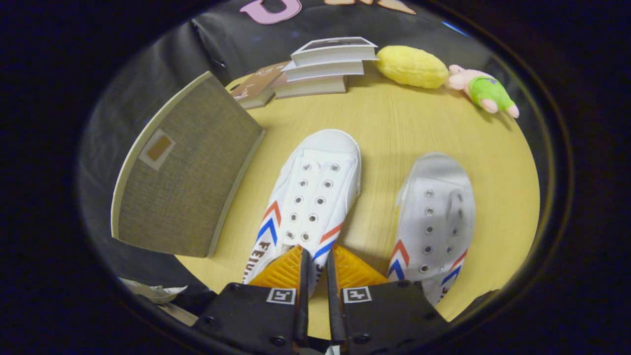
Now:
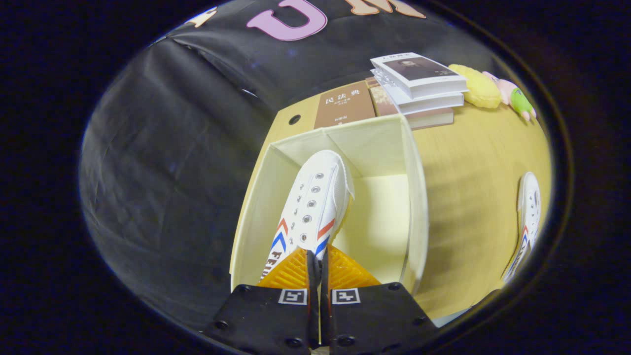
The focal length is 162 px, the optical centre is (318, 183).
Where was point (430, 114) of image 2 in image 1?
[315, 81]
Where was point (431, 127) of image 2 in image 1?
[316, 95]
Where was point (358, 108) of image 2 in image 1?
[267, 77]
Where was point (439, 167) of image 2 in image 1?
[294, 128]
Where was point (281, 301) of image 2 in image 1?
on the gripper
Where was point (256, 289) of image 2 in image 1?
on the gripper
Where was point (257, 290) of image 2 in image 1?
on the gripper
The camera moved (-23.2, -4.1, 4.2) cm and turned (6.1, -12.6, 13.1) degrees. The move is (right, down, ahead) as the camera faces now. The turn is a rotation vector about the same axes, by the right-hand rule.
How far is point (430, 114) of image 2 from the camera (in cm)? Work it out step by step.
Match in image 1: (315, 81)
Lens distortion: too large to triangulate
Depth ≈ 24.9 cm
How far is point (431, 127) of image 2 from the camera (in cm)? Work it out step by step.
Match in image 1: (316, 95)
Lens distortion: too large to triangulate
Depth ≈ 27.4 cm
